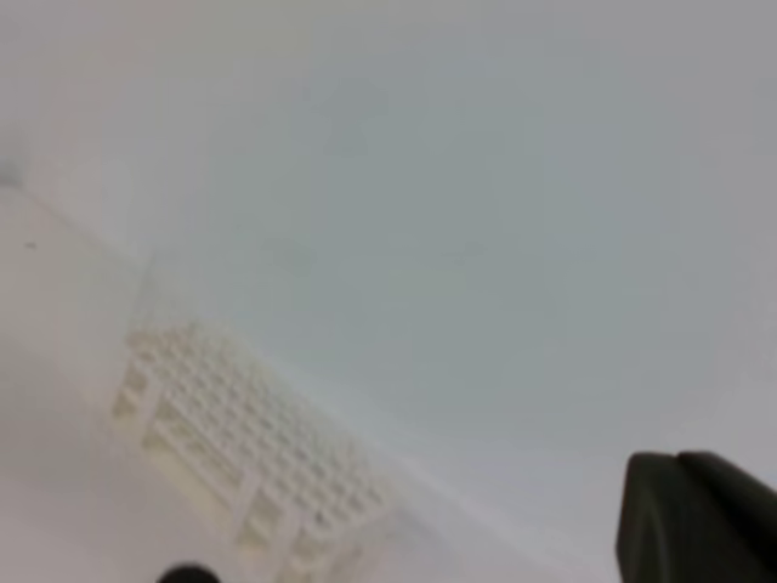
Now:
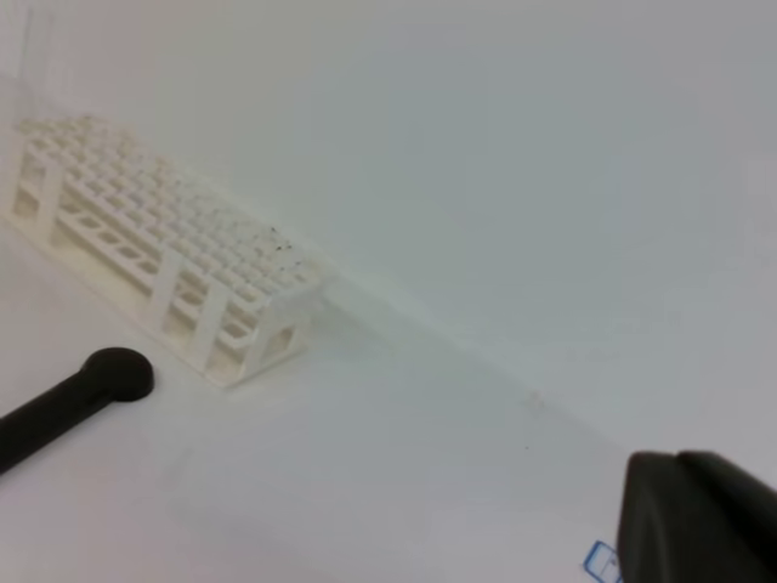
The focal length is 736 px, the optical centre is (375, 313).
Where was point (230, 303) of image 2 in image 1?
[302, 528]
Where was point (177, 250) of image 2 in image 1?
[258, 472]
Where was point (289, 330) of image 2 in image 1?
[358, 550]
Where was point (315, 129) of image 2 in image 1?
[398, 337]
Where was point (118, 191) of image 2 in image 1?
[210, 406]
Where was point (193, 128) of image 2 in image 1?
[285, 323]
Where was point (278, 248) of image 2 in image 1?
[354, 467]
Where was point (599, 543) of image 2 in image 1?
out of view
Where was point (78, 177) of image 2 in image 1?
[175, 393]
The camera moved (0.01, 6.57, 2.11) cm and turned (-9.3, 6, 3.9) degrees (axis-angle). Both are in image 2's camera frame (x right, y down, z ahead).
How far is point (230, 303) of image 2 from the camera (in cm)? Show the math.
In image 1: (302, 528)
Lens distortion: small
Corrected for the turn = (302, 528) rotated by (9.3, -6, -3.9) degrees = (237, 412)
Shift in y = 412 − 303 = 109 px
Pixels from centre = 412 − 313 = 99 px
Depth = (focal length × move down − pixels from centre × move ahead) / shift = (736 × 6.57 − 99 × 2.11) / 109 = (4835.52 − 208.89) / 109 = 4626.63 / 109 = 42.4 cm
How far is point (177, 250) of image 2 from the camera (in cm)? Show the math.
In image 1: (258, 472)
Lens distortion: small
Corrected for the turn = (258, 472) rotated by (9.3, -6, -3.9) degrees = (188, 362)
Shift in y = 362 − 250 = 112 px
Pixels from centre = 362 − 313 = 49 px
Depth = (focal length × move down − pixels from centre × move ahead) / shift = (736 × 6.57 − 49 × 2.11) / 112 = (4835.52 − 103.39) / 112 = 4732.13 / 112 = 42.3 cm
